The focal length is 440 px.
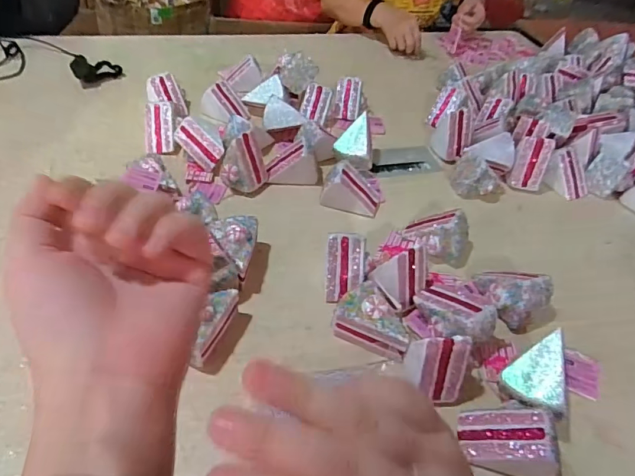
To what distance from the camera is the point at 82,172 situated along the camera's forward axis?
2.287ft

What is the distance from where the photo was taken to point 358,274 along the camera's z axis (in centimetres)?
56.2

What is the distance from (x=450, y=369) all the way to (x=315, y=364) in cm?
14.6

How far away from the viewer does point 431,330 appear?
51.0cm

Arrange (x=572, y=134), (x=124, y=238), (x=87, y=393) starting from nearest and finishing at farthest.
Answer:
(x=87, y=393) → (x=124, y=238) → (x=572, y=134)

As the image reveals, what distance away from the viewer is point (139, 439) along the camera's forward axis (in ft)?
0.572

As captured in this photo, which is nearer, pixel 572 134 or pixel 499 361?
pixel 499 361

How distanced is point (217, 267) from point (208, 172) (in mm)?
247

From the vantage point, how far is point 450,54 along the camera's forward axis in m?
1.181

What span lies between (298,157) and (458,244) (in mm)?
282

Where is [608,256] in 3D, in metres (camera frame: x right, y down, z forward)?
(0.433, 0.028, 0.675)

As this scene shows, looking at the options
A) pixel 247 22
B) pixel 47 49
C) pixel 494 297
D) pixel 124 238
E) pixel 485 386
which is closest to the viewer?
pixel 124 238

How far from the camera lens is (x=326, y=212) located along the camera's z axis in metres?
0.681

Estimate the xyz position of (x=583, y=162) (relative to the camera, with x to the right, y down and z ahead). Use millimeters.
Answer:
(460, -130, 780)

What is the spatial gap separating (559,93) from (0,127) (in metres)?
1.140

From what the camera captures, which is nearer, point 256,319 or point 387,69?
point 256,319

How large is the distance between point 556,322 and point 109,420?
58.4 cm

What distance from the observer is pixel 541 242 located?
69.2 centimetres

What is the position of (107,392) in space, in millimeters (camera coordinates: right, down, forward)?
(-85, 62, 171)

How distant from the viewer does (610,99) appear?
3.088 feet

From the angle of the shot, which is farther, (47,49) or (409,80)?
(409,80)

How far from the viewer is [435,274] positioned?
614 millimetres

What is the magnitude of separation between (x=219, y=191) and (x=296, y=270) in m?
0.200
